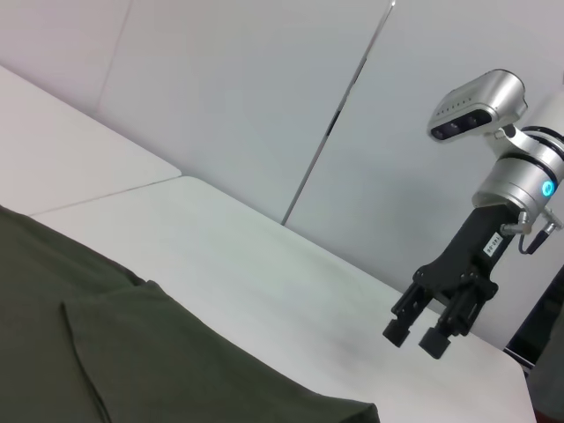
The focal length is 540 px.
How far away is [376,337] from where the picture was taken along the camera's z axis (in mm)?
644

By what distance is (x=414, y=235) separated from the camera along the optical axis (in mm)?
802

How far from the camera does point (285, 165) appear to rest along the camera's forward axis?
32.93 inches

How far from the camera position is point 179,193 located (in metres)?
0.782

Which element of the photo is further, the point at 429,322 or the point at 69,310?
the point at 429,322

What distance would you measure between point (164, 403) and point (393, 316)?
0.407m

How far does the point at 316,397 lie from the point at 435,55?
1.637 ft

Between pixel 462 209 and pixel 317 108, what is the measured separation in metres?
0.256

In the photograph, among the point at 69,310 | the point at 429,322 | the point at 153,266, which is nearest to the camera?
the point at 69,310

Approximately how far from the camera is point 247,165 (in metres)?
0.856

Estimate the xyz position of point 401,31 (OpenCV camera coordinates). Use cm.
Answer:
(17.2, -25.1, 74.0)

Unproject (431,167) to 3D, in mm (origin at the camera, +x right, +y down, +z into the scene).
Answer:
(223, -67, 774)

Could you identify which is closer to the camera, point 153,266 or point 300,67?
point 153,266

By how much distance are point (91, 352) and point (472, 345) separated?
0.544 meters

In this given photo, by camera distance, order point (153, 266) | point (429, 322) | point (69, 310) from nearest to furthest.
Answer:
point (69, 310)
point (153, 266)
point (429, 322)

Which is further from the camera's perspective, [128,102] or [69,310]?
[128,102]

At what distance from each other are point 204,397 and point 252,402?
41 mm

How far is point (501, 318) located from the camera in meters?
0.793

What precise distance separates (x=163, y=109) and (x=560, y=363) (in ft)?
3.039

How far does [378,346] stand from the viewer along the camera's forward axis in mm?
628

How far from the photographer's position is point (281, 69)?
0.803m

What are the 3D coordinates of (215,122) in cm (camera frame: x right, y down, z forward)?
(-9.6, -14.8, 85.6)

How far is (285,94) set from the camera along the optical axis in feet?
2.660
